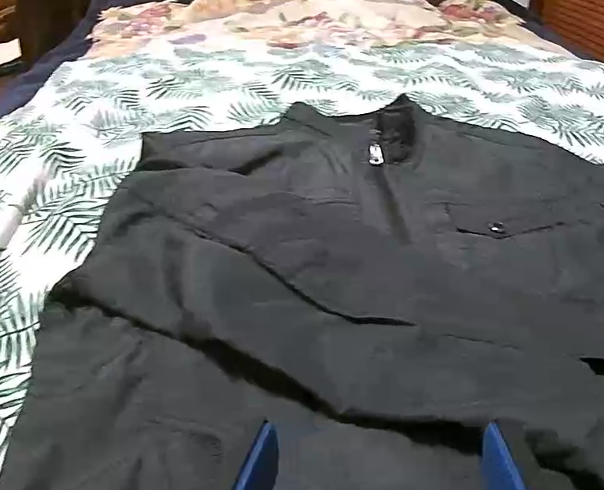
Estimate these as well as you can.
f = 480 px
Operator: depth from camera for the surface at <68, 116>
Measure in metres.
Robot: Around 0.669 metres.
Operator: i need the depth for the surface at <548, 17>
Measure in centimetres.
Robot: The camera is 139.0 centimetres from the surface at <548, 17>.
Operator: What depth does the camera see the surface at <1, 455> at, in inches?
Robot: Roughly 9.0 inches.
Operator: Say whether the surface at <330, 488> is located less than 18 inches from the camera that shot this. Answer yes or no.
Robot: yes
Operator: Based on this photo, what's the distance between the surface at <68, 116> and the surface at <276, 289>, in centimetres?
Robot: The distance is about 55.5 centimetres.
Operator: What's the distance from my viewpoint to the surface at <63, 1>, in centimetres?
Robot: About 121.4 centimetres from the camera.
